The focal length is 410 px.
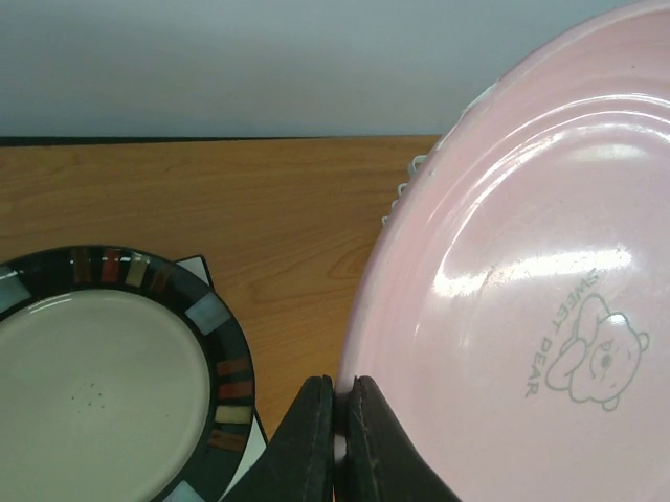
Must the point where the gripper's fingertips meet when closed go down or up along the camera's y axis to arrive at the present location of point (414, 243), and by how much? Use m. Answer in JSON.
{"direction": "up", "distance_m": 0.037}

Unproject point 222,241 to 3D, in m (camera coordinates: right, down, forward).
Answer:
(-0.112, -0.012, 0.422)

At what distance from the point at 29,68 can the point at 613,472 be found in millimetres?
481

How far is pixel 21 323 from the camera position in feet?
0.925

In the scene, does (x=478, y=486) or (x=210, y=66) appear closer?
(x=478, y=486)

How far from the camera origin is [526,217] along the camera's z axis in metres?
0.121

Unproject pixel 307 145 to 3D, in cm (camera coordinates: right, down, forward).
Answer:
(-3.2, -14.2, 54.5)

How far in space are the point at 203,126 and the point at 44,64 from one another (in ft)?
0.540

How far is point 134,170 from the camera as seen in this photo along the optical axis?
16.58 inches

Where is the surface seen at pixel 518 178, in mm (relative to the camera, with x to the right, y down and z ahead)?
(55, -22, 119)

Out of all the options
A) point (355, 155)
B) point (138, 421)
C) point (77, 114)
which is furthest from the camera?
point (355, 155)

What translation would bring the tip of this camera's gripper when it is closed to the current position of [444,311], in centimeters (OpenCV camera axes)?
(3.0, -1.8, 2.0)

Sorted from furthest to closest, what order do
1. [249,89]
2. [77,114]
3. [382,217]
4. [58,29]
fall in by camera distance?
[382,217] > [249,89] > [77,114] > [58,29]

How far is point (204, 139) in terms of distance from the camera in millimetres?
496

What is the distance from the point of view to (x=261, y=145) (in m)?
0.511

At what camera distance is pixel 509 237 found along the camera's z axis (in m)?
0.120

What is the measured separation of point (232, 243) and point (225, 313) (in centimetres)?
11.2

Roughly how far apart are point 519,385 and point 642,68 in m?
0.100

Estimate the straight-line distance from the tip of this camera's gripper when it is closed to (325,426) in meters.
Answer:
0.024

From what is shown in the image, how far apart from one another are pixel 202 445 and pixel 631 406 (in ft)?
0.850

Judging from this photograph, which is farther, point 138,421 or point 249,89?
point 249,89

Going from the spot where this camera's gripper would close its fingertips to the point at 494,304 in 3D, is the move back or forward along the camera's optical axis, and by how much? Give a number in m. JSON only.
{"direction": "forward", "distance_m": 0.025}

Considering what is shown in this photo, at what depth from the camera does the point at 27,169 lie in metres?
0.377

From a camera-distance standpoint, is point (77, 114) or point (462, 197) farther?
point (77, 114)

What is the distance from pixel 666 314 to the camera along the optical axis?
5.69 inches

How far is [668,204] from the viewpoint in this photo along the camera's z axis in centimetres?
13.9

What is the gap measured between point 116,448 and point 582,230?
0.299 m
